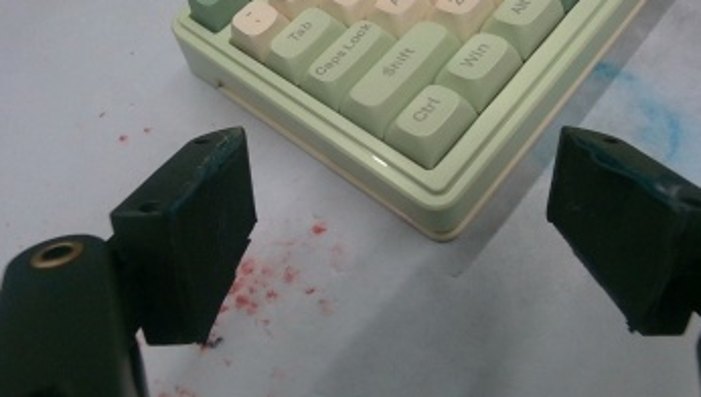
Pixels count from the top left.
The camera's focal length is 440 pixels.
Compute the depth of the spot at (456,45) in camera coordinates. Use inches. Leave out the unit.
5.3
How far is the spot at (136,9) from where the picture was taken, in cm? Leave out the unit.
24.9
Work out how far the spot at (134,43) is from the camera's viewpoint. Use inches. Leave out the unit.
9.2
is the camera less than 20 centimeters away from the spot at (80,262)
yes
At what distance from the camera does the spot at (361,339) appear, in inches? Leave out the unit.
5.1
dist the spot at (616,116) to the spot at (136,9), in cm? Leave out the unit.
24.7
